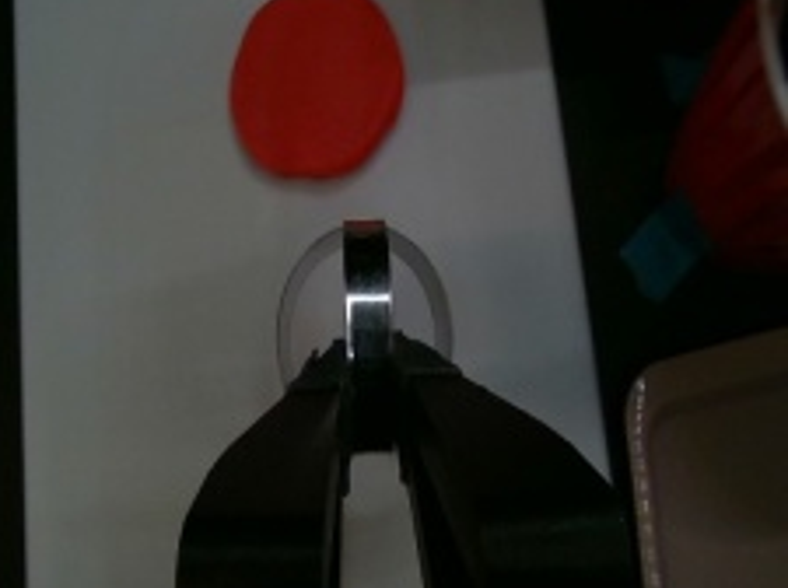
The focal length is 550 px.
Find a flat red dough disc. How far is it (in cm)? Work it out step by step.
Pixel: (320, 78)
Edge pixels: (232, 78), (404, 78)
Apparent size = 404 − 232 = 172 px
True size ≈ 8.0 cm
Distance = focal length × true size / apparent size = 550 × 8.0 / 172 = 25.6 cm
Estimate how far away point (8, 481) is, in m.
0.261
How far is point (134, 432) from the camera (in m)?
0.255
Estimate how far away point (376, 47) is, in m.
0.249
